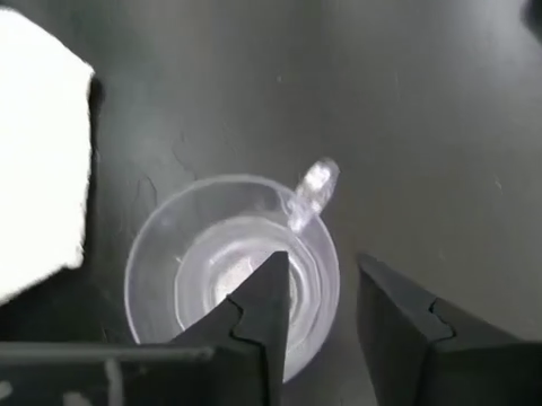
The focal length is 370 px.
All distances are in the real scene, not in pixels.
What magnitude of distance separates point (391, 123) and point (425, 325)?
17.9cm

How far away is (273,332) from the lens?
7.0cm

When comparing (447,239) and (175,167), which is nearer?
(447,239)

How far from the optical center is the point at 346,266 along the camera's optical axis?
0.19 meters

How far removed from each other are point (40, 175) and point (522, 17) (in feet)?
1.06

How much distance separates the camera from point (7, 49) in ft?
0.74

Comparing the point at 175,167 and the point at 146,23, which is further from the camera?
the point at 146,23

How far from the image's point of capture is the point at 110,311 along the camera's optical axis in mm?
192

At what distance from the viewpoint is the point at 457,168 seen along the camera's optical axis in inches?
8.11

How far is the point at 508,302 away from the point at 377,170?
0.314ft

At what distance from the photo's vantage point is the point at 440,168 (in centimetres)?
20.7

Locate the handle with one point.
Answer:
(313, 186)

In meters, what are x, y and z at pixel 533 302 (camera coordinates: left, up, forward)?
(-0.132, -0.050, 0.176)

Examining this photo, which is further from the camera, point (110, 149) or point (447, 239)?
point (110, 149)

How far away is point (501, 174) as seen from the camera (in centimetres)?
20.3

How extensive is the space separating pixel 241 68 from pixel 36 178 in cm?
13.9

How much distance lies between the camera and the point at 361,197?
20.3 cm

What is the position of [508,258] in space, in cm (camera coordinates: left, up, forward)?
(-12.5, -2.9, 18.5)

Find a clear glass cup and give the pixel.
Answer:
[229, 271]
